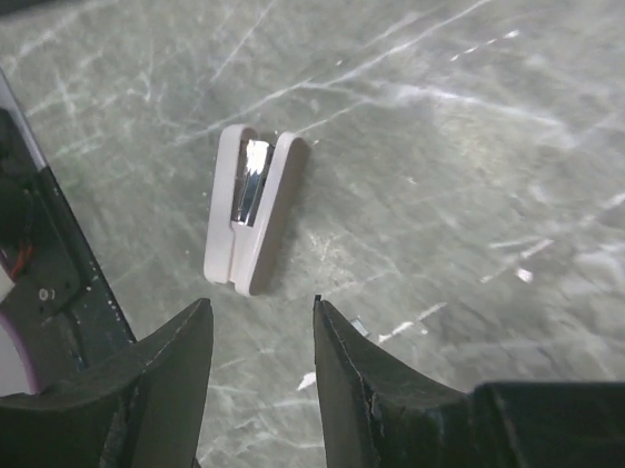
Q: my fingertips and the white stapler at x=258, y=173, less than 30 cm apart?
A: yes
